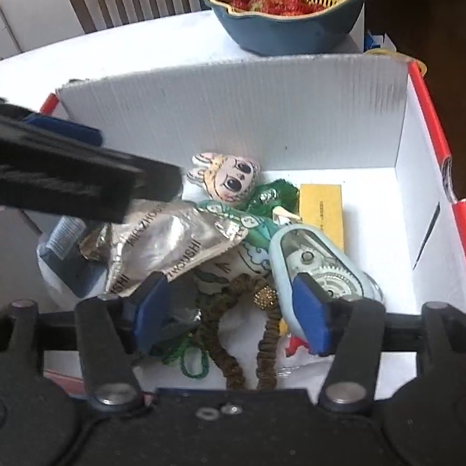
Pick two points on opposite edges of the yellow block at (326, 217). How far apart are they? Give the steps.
Actual size ≈ 2.8 cm
Edges: (301, 219), (342, 216)
Size in the image = √((342 − 301)² + (219 − 216)²) = 41 px
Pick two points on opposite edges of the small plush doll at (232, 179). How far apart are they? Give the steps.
Actual size ≈ 5.0 cm
Edges: (194, 167), (254, 187)
Size in the image = √((254 − 194)² + (187 − 167)²) = 63 px
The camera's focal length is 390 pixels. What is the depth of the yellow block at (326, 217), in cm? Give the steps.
Distance from the camera = focal length × actual size / size in the image = 390 × 2.8 / 41 = 26.6 cm
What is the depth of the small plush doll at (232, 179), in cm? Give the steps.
Distance from the camera = focal length × actual size / size in the image = 390 × 5.0 / 63 = 31.0 cm
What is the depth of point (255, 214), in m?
0.279
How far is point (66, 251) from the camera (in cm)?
24.5
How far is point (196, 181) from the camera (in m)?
0.318
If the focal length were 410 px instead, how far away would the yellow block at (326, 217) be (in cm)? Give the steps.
Distance from the camera = focal length × actual size / size in the image = 410 × 2.8 / 41 = 28.0 cm
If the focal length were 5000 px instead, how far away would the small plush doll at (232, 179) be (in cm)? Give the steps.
Distance from the camera = focal length × actual size / size in the image = 5000 × 5.0 / 63 = 396.8 cm
